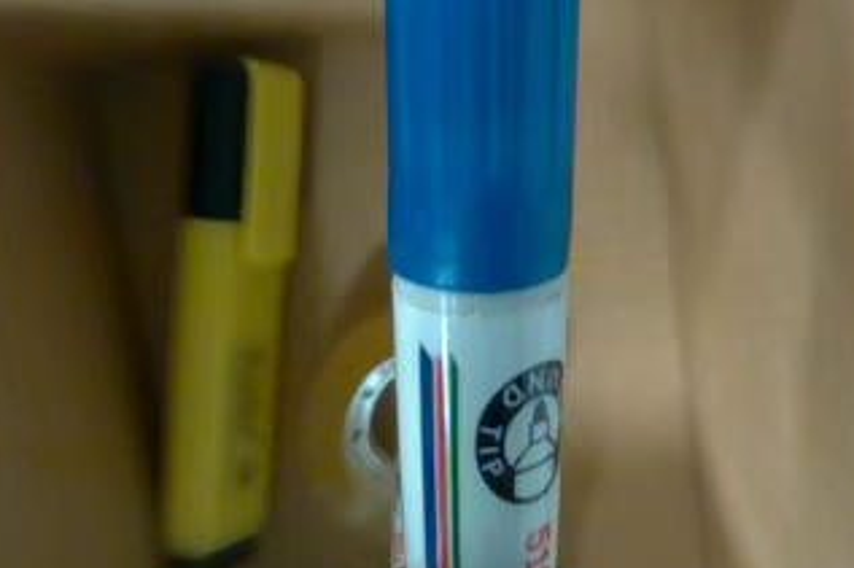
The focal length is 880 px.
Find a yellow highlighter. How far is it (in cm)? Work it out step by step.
Pixel: (246, 92)
Opposite edges: (175, 317), (280, 324)
Size in the image = √((280 − 175)² + (324 − 317)²) = 105 px
Physical size ≈ 2.4 cm
Distance = focal length × physical size ÷ size in the image = 880 × 2.4 ÷ 105 = 20.1 cm
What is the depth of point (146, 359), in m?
0.210
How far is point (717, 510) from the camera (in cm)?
22.2
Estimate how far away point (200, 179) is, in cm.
19.1
